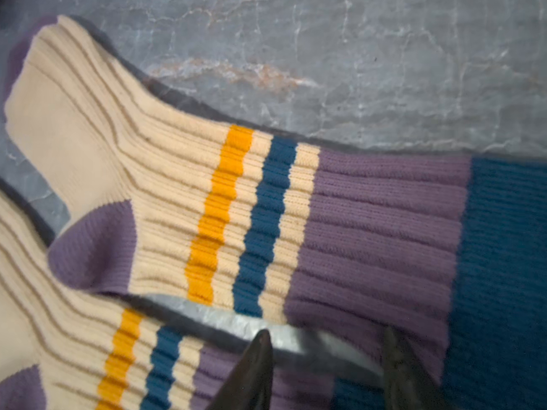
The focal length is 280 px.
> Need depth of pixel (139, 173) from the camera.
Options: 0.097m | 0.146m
0.146m
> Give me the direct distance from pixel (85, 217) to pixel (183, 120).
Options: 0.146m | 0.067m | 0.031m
0.067m
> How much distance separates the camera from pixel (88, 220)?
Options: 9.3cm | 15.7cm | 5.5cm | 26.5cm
15.7cm
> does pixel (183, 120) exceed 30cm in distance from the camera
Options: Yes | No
No
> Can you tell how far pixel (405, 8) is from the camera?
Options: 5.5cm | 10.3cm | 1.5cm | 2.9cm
10.3cm
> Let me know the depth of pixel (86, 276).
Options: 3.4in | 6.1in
6.1in
